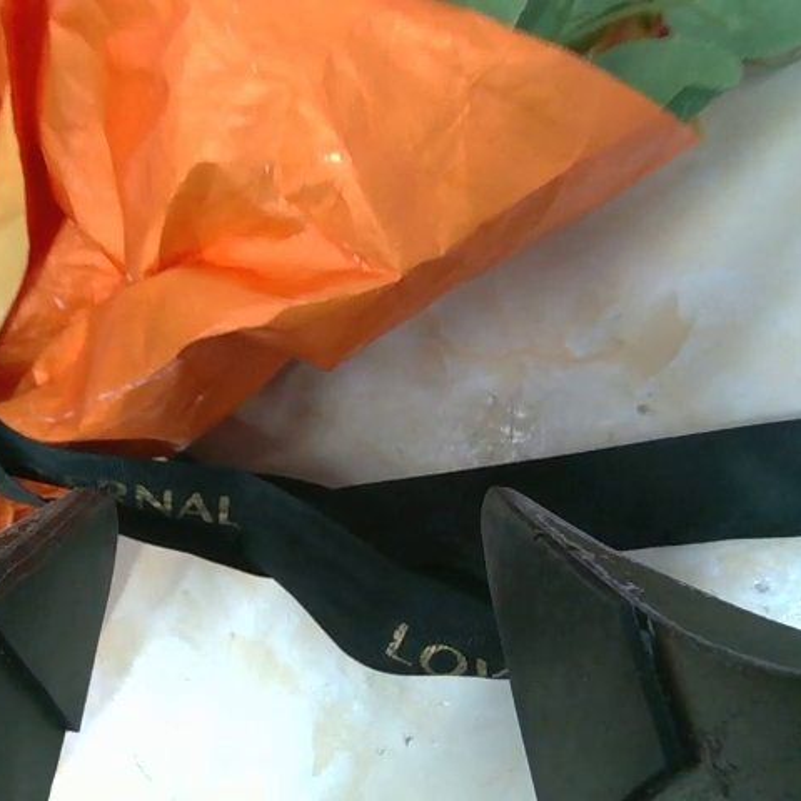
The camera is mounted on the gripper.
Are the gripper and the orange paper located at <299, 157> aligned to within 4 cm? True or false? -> false
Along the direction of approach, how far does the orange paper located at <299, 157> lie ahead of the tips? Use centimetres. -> That'd be 2.6 cm.
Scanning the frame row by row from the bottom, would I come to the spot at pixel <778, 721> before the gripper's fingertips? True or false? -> True.
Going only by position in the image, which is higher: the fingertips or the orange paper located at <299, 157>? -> In the image, the orange paper located at <299, 157> appears higher than the fingertips.
